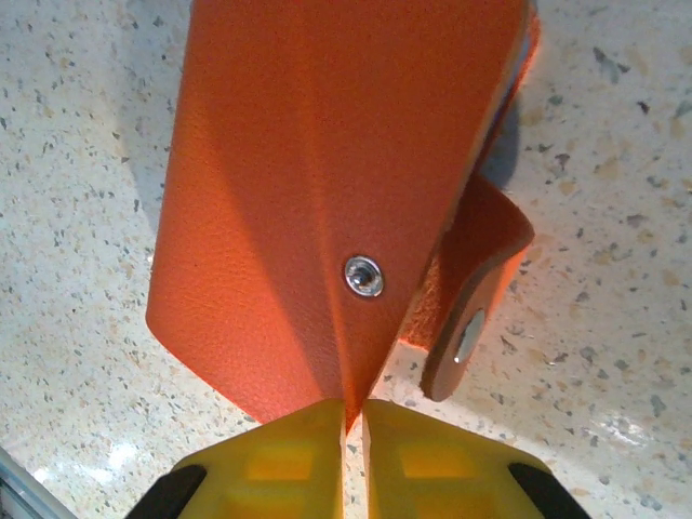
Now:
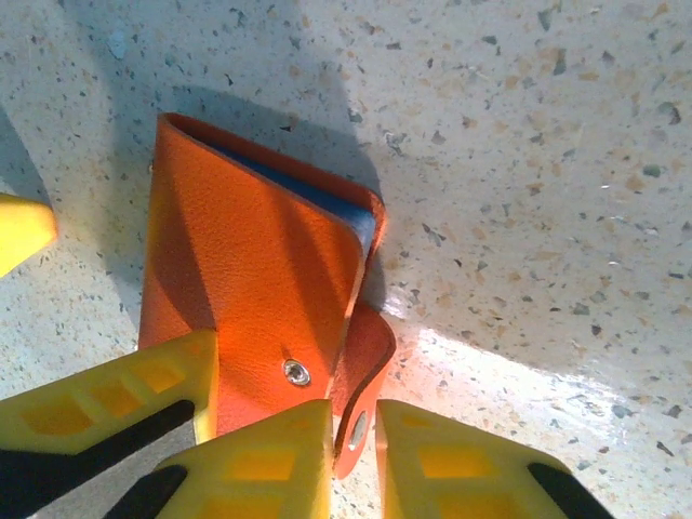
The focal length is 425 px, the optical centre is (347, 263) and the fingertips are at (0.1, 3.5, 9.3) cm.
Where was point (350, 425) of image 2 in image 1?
[459, 329]
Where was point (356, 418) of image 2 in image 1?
[468, 319]
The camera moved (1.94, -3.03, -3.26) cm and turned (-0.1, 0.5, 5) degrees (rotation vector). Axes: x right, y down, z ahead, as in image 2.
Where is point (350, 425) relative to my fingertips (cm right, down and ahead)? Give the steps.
Match in image 1: (459, 329)
Lens distortion: small
Corrected for the turn = (459, 329) rotated by (0.1, -0.5, -5) degrees = (460, 318)
Parallax in x = 460 - 350 = 110 px
Pixels from centre = 460 - 347 = 113 px
Depth = (focal length * move right - pixels from centre * move ahead) / parallax = (425 * 1.94 - 113 * (-3.26)) / 110 = (824.5 - (-368.38)) / 110 = 1192.88 / 110 = 10.8 cm
Right of the camera = (x - centre x) * depth / focal length = (350 - 347) * 10.8 / 425 = 0.1 cm
Down from the camera = (y - centre y) * depth / focal length = (425 - 263) * 10.8 / 425 = 4.1 cm
Offset = (right, down, depth) - fingertips = (0.1, 4.1, 10.8) - (0.1, 3.5, 9.3) = (0.0, 0.6, 1.5) cm
Between the fingers? maybe
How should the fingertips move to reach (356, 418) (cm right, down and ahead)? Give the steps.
Match in image 1: (468, 319)
Lens distortion: small
Corrected for the turn = (468, 319) rotated by (0.1, -0.5, -5) degrees = (468, 308)
Parallax in x = 468 - 356 = 112 px
Pixels from centre = 468 - 347 = 121 px
Depth = (focal length * move right - pixels from centre * move ahead) / parallax = (425 * 1.94 - 121 * (-3.26)) / 112 = (824.5 - (-394.46)) / 112 = 1218.96 / 112 = 10.9 cm
Right of the camera = (x - centre x) * depth / focal length = (356 - 347) * 10.9 / 425 = 0.2 cm
Down from the camera = (y - centre y) * depth / focal length = (418 - 263) * 10.9 / 425 = 4.0 cm
Offset = (right, down, depth) - fingertips = (0.2, 4.0, 10.9) - (0.1, 3.5, 9.3) = (0.1, 0.5, 1.6) cm
Between the fingers? maybe
